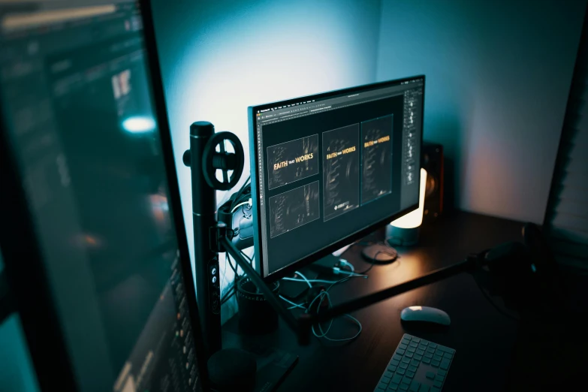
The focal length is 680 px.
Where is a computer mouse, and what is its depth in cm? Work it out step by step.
Position in the image: (425, 315)
Edge pixels: (400, 313), (450, 318)
Size in the image = sqrt((450 - 400)^2 + (318 - 313)^2) = 50 px
True size: about 10.2 cm
Depth = focal length * true size / size in the image = 680 * 10.2 / 50 = 138.7 cm
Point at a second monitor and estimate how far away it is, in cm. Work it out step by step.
Position in the image: (333, 170)
Edge pixels: (256, 246), (423, 78)
Size in the image = sqrt((423 - 256)^2 + (246 - 78)^2) = 237 px
True size: about 48.1 cm
Depth = focal length * true size / size in the image = 680 * 48.1 / 237 = 138.0 cm
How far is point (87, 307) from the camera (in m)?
0.789
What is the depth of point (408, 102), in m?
1.533
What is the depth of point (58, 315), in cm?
74.7
